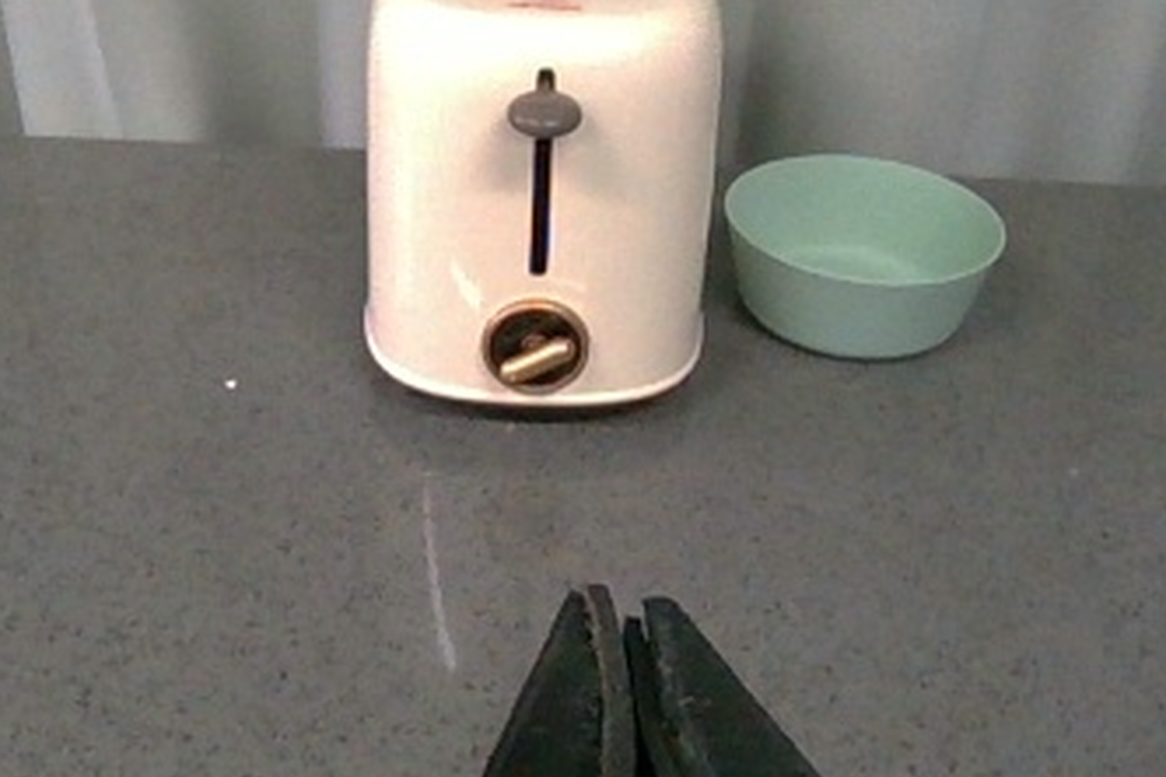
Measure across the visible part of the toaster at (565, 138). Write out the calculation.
Actual size ≈ 12.3 cm
Edge pixels: (368, 136), (714, 140)
Size in pixels = √((714 − 368)² + (140 − 136)²) = 346 px
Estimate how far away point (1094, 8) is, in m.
0.716
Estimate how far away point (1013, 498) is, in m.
0.514
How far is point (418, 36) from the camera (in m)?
0.474
